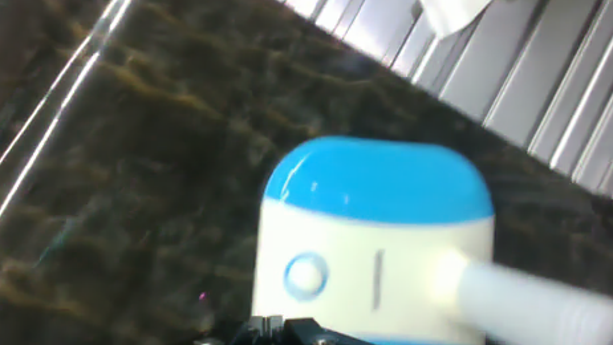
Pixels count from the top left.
How far is point x=573, y=44 from point x=49, y=207 in cm? Round it. 39 cm
How far is point x=382, y=214 from point x=466, y=29 in cm? Round it. 15 cm
How far is point x=551, y=13 from point x=36, y=324 in cm? Round it. 41 cm
Camera distance of point x=84, y=270 in cm? Round it. 37 cm
Find the depth of point x=36, y=324. Measure in cm. Round it. 37 cm
For point x=573, y=44 and point x=49, y=207, how much farther from the camera is the first in cm? Round it. 9 cm
I want to know how far point x=551, y=13 is from the camera. Measure in cm. Round it. 45 cm
